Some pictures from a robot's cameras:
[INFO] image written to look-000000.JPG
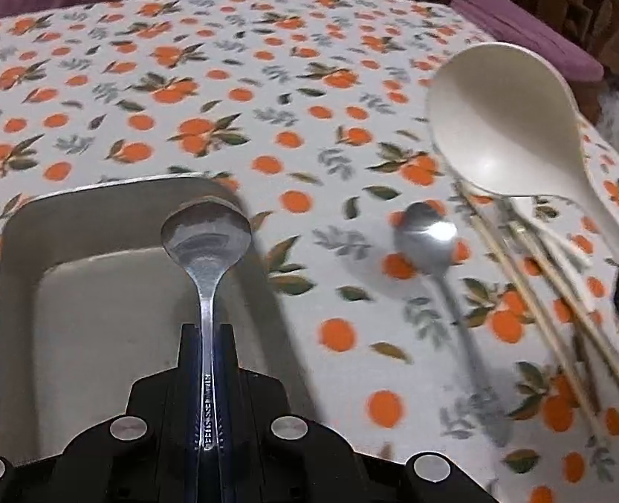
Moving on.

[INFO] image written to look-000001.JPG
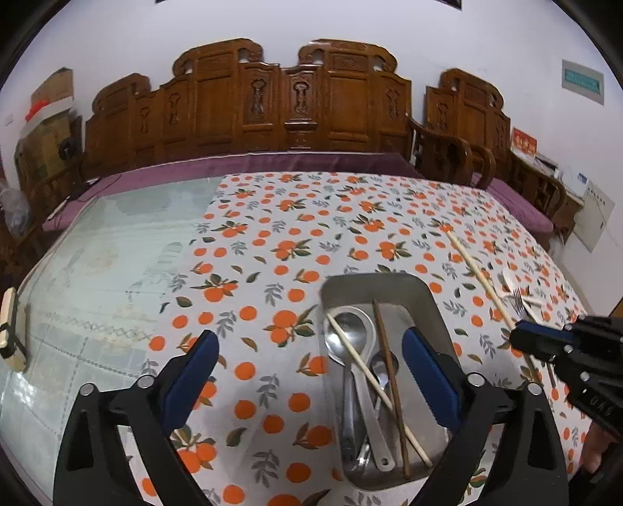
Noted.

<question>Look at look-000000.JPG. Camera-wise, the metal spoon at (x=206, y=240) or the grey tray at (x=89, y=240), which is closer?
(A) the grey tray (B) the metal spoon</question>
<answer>B</answer>
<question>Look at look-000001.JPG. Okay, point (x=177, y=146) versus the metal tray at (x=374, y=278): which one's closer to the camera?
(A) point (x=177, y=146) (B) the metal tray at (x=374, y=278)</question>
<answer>B</answer>
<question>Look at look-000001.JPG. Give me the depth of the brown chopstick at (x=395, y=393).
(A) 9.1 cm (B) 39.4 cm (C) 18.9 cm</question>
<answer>C</answer>
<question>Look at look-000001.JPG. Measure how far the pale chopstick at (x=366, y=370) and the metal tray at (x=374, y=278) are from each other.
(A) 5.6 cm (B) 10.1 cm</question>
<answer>B</answer>
